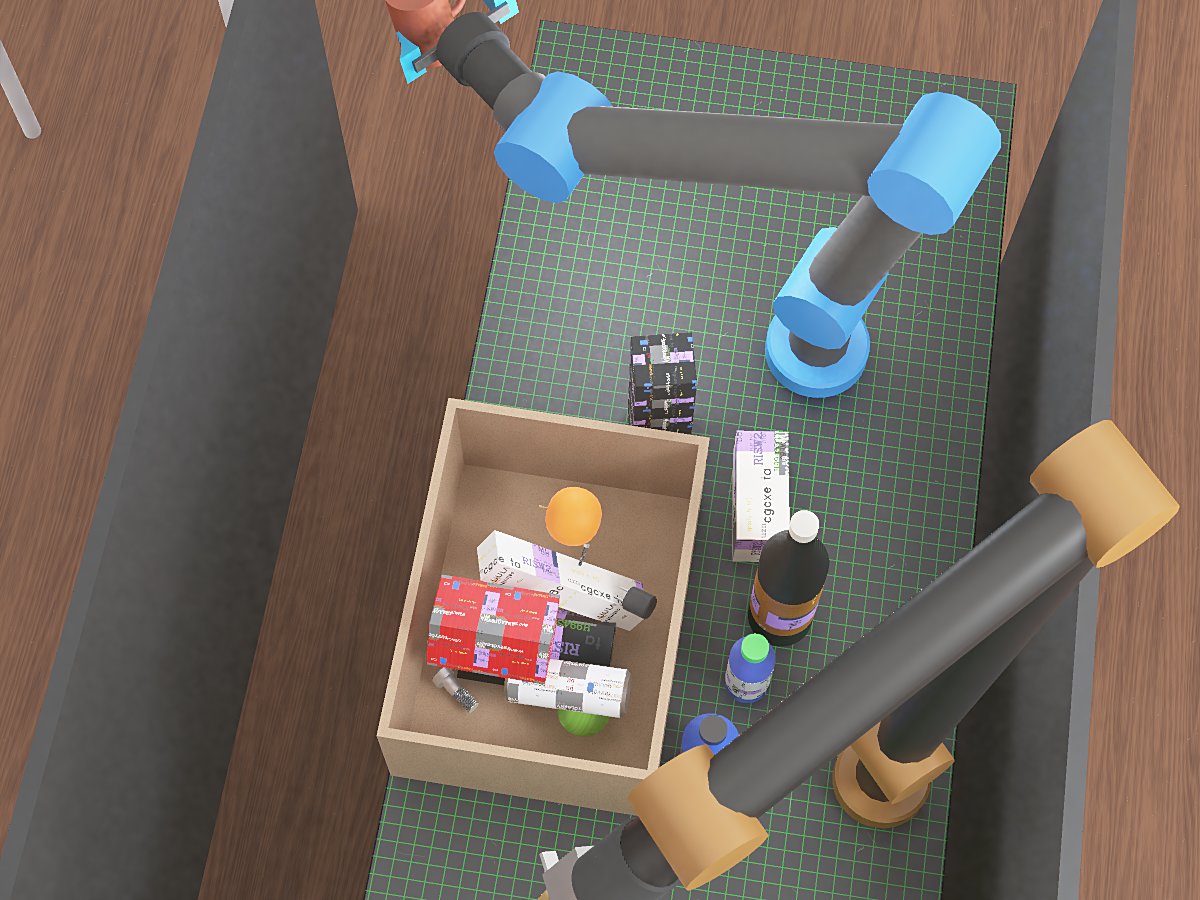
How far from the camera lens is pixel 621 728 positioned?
2.366 metres

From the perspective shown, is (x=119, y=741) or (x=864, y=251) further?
(x=119, y=741)

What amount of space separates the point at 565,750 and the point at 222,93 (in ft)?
2.837

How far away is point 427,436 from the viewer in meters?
3.182

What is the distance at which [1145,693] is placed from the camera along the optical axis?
3027mm

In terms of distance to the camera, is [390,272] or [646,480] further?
[390,272]

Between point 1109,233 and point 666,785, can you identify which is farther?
point 1109,233

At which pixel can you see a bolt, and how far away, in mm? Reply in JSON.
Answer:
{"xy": [454, 688], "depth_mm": 2363}

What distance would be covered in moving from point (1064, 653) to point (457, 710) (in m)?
0.691

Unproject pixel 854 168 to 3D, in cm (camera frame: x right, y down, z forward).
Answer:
(25.5, -28.2, 206.9)

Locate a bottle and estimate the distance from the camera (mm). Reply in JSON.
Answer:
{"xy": [750, 668], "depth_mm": 2285}

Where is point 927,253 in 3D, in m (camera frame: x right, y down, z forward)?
(0.415, -0.249, 2.614)

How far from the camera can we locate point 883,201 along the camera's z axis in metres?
2.076

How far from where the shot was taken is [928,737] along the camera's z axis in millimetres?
2095

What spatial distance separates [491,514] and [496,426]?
0.470ft

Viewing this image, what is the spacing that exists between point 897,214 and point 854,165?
6.7 cm

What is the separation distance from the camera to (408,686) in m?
2.301

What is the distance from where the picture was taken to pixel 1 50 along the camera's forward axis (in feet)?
10.394

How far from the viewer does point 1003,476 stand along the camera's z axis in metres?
2.802
